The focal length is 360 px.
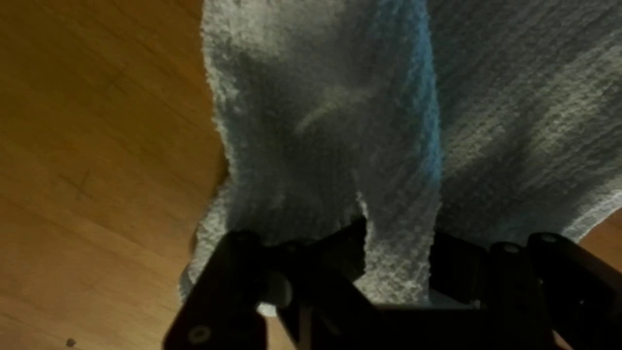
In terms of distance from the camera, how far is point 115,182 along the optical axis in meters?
0.154

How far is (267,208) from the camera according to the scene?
5.49 inches

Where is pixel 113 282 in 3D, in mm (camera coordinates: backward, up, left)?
(-175, -52, 97)

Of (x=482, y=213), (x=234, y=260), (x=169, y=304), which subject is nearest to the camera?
(x=234, y=260)

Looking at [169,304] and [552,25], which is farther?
[169,304]

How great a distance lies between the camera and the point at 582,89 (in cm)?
11.7

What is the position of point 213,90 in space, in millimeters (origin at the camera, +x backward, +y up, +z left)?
(-126, 30, 35)

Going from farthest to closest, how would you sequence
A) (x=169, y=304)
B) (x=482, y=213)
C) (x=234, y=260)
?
(x=169, y=304) > (x=482, y=213) > (x=234, y=260)

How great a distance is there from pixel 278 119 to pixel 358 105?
0.029 meters

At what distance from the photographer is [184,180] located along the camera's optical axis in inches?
6.07

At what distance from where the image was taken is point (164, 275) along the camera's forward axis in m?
0.174

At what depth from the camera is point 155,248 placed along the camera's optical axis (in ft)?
0.549

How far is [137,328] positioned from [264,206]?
110 millimetres

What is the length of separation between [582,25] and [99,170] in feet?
0.610

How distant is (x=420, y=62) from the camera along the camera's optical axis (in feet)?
0.384

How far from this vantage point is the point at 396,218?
13.1 cm

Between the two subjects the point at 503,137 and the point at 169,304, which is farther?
the point at 169,304

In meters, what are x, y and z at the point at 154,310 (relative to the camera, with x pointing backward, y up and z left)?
(-0.182, -0.068, 0.081)

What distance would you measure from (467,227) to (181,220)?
0.122 m

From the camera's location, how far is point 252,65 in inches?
4.83

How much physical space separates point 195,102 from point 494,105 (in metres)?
0.110

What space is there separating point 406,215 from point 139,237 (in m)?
0.121

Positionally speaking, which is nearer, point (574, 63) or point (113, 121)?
point (574, 63)
